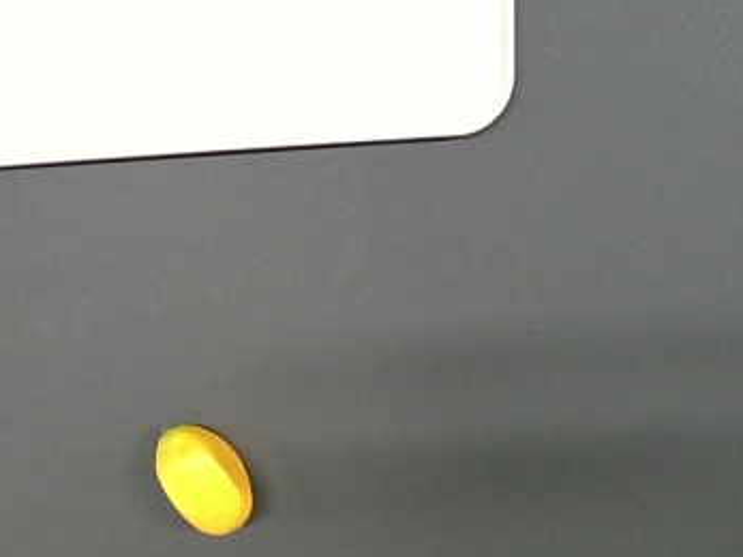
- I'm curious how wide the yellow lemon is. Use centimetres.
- 5.5 cm
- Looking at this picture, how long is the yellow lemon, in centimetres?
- 8.2 cm
